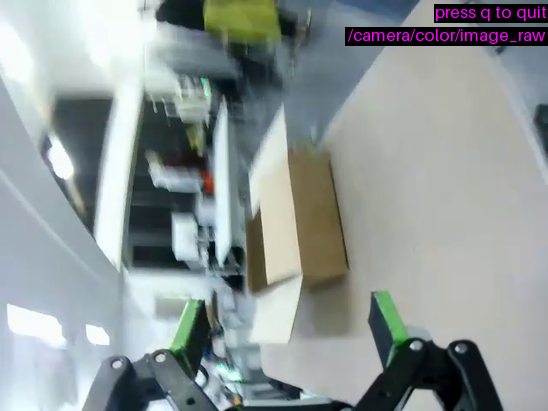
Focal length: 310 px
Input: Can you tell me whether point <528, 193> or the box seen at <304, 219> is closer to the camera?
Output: Point <528, 193>.
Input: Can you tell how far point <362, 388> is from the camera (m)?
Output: Approximately 0.509 meters.
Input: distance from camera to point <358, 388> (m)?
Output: Approximately 0.522 meters.
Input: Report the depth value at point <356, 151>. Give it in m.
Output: Approximately 0.572 meters.
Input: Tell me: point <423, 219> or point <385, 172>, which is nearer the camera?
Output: Point <423, 219>.
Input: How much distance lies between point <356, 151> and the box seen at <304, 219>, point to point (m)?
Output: Approximately 0.167 meters.
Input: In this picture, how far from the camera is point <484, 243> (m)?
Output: Approximately 0.297 meters.
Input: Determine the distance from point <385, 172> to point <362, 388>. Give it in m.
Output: Approximately 0.401 meters.
